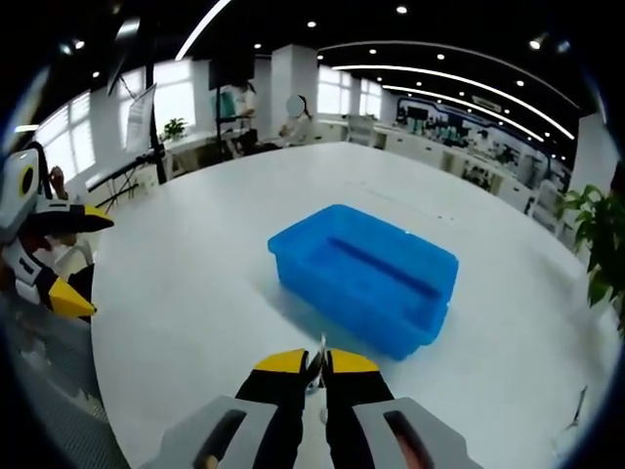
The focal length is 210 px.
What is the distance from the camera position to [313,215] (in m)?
0.24

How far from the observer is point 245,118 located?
58.04 inches

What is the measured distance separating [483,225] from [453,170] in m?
3.13

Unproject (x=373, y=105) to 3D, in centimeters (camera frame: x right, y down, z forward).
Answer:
(174.0, -433.1, 483.2)

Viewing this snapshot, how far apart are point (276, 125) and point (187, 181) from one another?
153.50 inches

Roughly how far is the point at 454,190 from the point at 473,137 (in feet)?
16.06

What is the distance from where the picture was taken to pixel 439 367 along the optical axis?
14.2cm

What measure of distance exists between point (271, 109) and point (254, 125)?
530mm

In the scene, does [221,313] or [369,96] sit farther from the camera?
[369,96]

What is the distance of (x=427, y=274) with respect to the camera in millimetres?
212

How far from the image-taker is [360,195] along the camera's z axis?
1.373ft

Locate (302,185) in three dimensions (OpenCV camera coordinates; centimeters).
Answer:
(-2.8, -14.9, 45.0)

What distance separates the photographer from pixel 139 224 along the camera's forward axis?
31.6cm

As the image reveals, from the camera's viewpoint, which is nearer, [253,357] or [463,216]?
[253,357]

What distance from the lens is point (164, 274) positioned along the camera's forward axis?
218 millimetres

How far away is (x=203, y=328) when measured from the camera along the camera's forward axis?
6.63 inches

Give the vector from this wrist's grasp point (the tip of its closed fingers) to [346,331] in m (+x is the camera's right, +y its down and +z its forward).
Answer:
(0.025, 0.012, 0.053)

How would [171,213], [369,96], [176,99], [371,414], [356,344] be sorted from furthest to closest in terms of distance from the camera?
[369,96], [176,99], [171,213], [356,344], [371,414]

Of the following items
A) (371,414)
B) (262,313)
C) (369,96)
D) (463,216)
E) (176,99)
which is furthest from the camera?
(369,96)

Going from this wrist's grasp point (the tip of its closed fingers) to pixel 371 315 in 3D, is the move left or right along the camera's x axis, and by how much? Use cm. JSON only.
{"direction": "right", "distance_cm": 3.8}

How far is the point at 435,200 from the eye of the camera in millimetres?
441

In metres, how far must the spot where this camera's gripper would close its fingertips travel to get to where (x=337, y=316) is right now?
0.06

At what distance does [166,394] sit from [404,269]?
282 mm

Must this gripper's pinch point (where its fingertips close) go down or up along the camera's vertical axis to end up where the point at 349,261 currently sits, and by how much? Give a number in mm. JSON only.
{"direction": "up", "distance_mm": 49}

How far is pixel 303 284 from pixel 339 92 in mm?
6054

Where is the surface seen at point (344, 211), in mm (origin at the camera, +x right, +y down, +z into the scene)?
(37, -50, 256)

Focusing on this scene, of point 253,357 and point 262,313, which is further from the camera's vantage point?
point 262,313
